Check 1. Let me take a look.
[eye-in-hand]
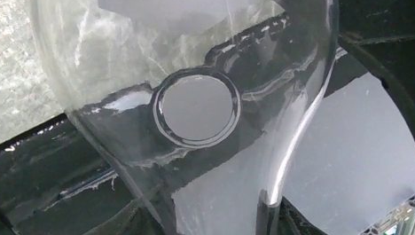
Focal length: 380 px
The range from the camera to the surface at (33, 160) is 28.2cm.
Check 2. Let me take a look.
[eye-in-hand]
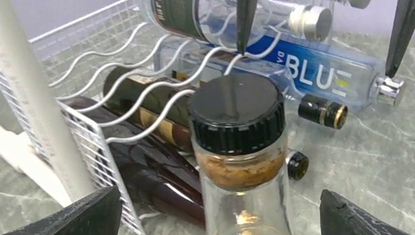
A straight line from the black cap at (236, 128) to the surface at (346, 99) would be 40.4cm long.
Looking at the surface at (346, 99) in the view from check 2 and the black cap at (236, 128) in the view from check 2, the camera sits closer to the black cap at (236, 128) in the view from check 2.
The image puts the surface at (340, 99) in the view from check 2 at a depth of 47.4cm.
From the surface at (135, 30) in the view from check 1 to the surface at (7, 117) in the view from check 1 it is 15.0cm.
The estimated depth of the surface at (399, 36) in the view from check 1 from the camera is 14.4cm.
